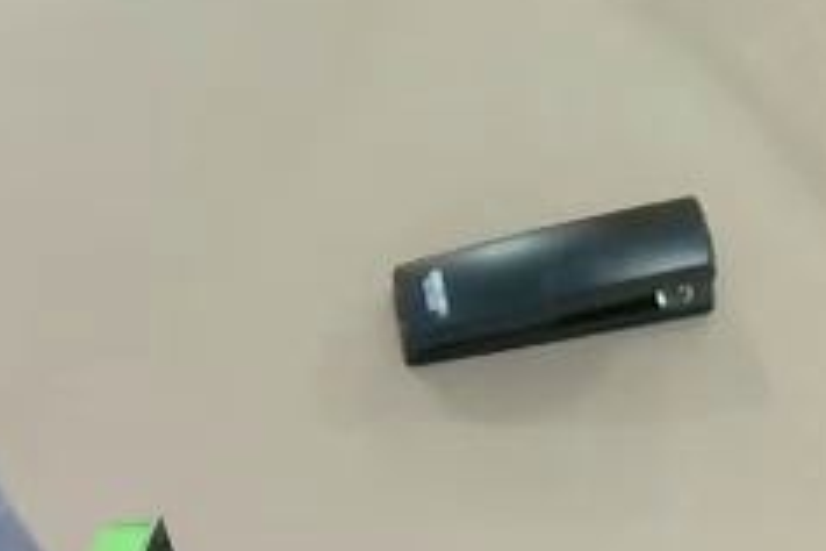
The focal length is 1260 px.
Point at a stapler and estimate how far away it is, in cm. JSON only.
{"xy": [559, 277], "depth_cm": 43.8}
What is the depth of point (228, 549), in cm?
44.6
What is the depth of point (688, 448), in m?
0.458
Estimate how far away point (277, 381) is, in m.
0.470
